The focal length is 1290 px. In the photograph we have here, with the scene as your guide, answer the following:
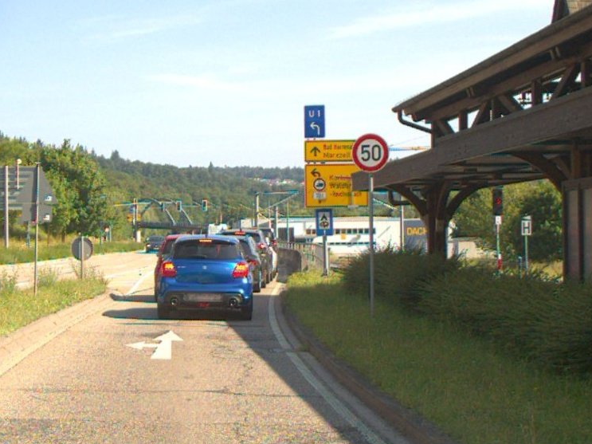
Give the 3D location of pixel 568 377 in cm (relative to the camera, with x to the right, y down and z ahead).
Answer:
(246, 135, 1211)

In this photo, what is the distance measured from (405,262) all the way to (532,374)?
37.2ft

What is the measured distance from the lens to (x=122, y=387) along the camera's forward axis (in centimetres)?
1216

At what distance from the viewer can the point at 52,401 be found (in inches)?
435

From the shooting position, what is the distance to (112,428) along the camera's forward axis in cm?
957

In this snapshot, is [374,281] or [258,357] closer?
[258,357]

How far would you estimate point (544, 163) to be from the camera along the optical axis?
2086 centimetres

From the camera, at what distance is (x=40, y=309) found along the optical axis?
67.4 feet

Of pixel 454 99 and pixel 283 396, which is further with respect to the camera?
pixel 454 99

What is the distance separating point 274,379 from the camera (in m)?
13.2

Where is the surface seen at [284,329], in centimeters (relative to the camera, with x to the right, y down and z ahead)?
(-18, 161, 2034)

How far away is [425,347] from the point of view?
49.9 ft

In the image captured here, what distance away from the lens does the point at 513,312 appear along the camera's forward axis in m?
15.0

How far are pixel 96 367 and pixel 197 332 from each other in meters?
5.41

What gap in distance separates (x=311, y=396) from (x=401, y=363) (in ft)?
4.50

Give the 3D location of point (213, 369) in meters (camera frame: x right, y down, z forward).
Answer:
(-0.90, 1.54, 14.06)

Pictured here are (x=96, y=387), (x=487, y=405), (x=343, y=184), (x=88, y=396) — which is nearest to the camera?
(x=487, y=405)

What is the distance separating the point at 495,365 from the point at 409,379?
7.09 feet

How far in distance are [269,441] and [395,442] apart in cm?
91

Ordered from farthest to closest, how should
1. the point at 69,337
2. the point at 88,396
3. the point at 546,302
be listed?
the point at 69,337 → the point at 546,302 → the point at 88,396

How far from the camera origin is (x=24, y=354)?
1503 cm

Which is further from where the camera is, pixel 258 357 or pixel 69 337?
pixel 69 337

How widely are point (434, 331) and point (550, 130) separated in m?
2.84
